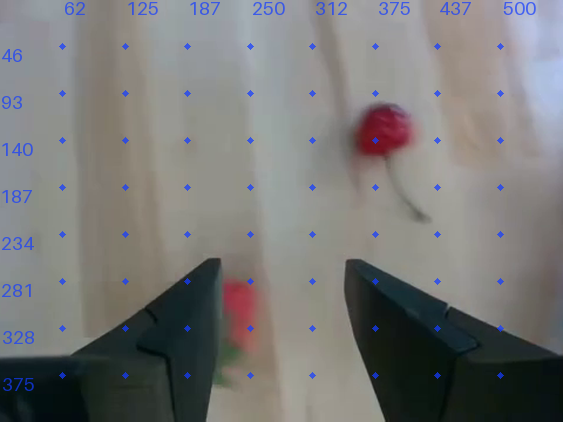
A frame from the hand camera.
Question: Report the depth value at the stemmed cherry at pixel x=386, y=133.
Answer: 15.6 centimetres.

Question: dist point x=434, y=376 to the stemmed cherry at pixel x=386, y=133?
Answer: 10.8 centimetres.

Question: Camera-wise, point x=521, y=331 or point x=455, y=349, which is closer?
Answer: Point x=455, y=349.

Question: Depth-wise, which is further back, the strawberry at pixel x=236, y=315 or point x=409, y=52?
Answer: Point x=409, y=52.

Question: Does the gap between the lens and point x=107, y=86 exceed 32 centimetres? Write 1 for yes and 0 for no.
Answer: 0

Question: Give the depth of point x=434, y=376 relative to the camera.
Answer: 6.7 centimetres.

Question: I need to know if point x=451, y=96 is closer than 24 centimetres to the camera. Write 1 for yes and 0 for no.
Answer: 1

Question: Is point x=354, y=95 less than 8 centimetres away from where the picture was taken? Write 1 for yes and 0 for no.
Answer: 0

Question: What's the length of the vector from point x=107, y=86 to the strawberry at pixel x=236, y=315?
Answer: 11.6 centimetres.

